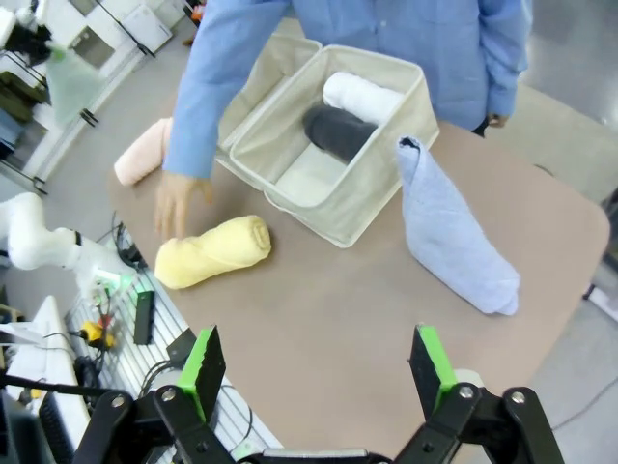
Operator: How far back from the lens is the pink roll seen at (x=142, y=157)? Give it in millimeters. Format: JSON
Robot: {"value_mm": 828}
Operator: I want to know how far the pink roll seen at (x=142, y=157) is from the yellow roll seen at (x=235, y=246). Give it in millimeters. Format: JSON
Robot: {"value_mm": 465}
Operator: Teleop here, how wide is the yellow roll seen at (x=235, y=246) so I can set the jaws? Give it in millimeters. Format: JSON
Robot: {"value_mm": 77}
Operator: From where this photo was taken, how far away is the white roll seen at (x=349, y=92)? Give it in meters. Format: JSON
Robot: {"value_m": 0.583}
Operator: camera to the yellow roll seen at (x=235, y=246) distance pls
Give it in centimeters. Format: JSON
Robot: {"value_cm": 56.9}
